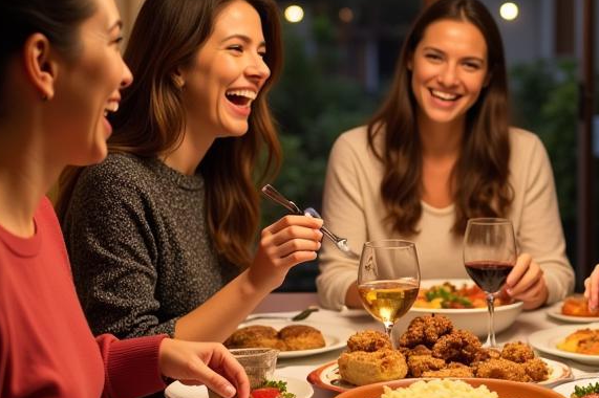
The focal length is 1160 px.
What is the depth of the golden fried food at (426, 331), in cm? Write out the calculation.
Endpoints: (403, 332), (453, 331)
Actual size ≈ 8.8 cm
Apparent size = √((453 - 403)² + (332 - 331)²) = 50 px
Depth = focal length · actual size / apparent size = 1160 · 8.8 / 50 = 204.2 cm
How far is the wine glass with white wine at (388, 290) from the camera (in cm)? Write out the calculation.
Endpoints: (403, 240), (390, 341)
Actual size ≈ 17.6 cm
Apparent size = √((403 - 390)² + (341 - 240)²) = 102 px
Depth = focal length · actual size / apparent size = 1160 · 17.6 / 102 = 200.2 cm
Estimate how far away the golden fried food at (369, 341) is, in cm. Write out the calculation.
Endpoints: (346, 344), (392, 344)
Actual size ≈ 7.7 cm
Apparent size = 392 - 346 = 46 px
Depth = focal length · actual size / apparent size = 1160 · 7.7 / 46 = 194.2 cm
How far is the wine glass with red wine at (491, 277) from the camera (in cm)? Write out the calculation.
Endpoints: (490, 218), (490, 346)
Actual size ≈ 23.7 cm
Apparent size = 346 - 218 = 128 px
Depth = focal length · actual size / apparent size = 1160 · 23.7 / 128 = 214.8 cm
